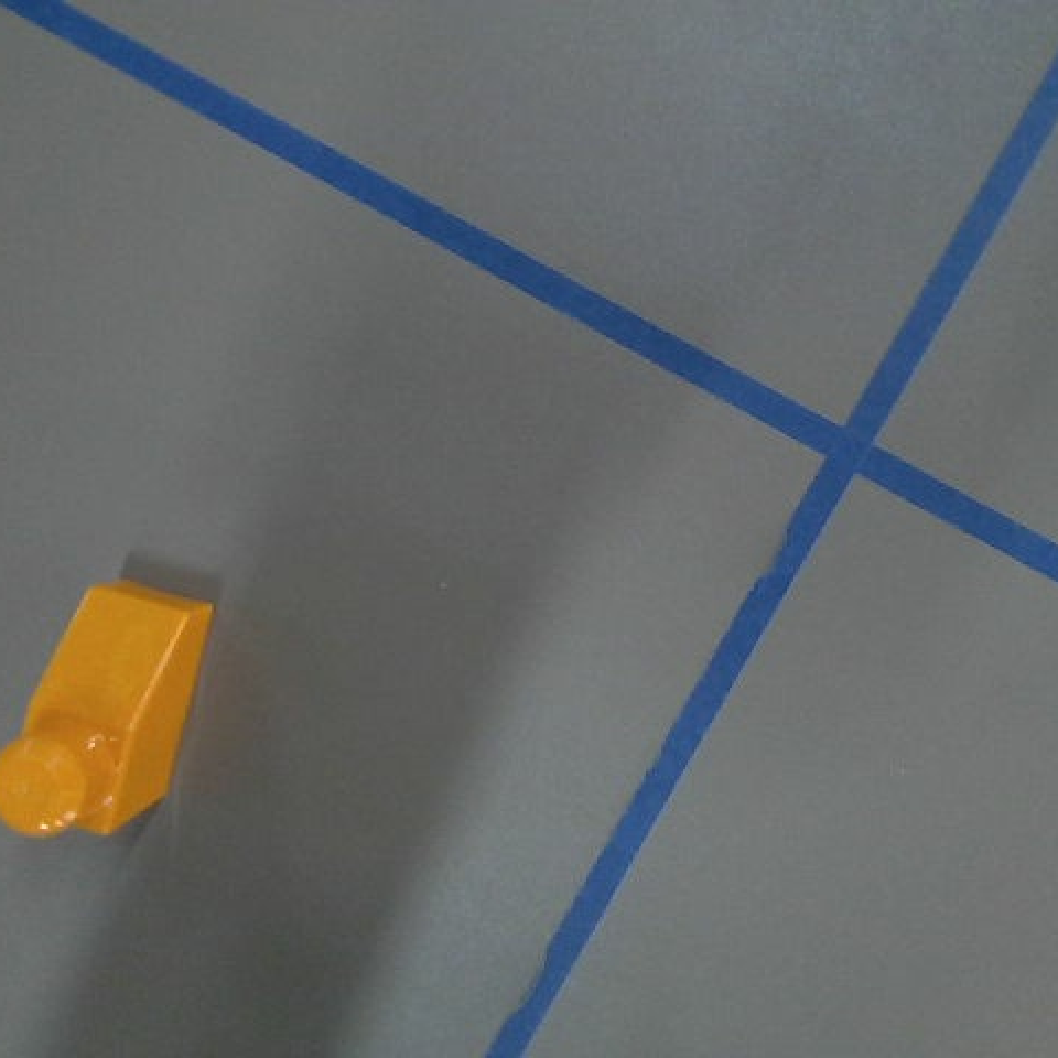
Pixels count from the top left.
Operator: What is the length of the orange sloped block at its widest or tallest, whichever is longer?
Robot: Maybe 7.4 cm.
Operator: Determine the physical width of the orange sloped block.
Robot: roughly 4.6 cm
